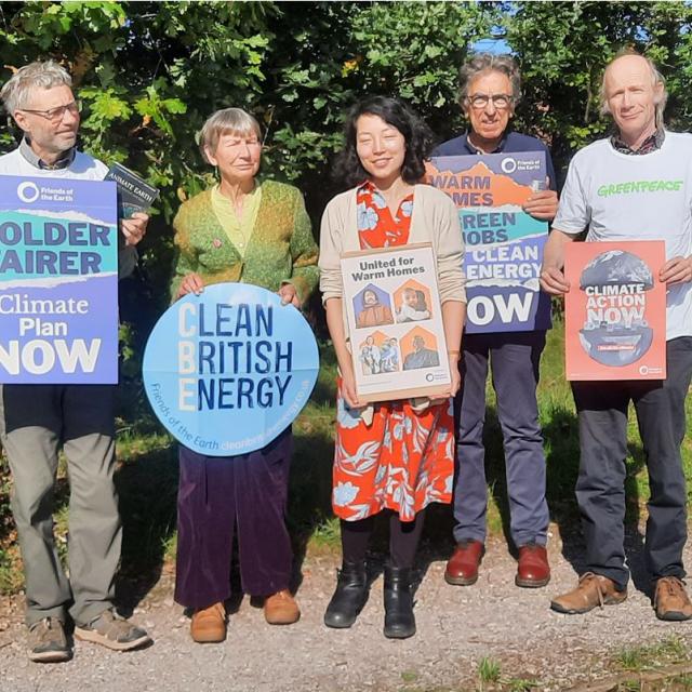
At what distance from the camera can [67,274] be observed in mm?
4160

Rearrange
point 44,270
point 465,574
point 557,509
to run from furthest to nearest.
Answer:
point 557,509
point 465,574
point 44,270

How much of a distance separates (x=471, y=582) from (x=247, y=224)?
6.53 ft

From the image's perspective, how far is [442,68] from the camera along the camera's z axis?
8.29 m

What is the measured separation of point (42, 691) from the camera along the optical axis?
13.3 feet

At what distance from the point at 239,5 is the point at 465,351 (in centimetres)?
193

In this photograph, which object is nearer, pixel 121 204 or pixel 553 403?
pixel 121 204

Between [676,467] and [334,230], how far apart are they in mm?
1755

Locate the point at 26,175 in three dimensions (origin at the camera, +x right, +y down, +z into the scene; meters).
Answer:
(-1.22, -0.65, 4.09)

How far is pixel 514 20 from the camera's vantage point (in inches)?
370

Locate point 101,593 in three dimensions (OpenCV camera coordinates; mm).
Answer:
(-1003, 1012, 4402)

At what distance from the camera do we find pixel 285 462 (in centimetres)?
457

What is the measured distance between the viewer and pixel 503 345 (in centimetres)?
491

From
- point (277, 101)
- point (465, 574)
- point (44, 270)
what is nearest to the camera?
point (44, 270)

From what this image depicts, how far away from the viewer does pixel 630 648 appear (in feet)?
14.0

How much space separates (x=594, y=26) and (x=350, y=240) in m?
5.94

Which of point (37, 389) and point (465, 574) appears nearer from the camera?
point (37, 389)

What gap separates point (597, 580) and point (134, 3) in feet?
10.9

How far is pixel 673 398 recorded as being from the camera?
449 cm

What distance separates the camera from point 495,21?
9.38 meters

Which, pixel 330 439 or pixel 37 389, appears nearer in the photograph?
pixel 37 389

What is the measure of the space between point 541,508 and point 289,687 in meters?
1.58

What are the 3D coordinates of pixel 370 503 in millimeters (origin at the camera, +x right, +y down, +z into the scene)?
(101, 652, 4457)
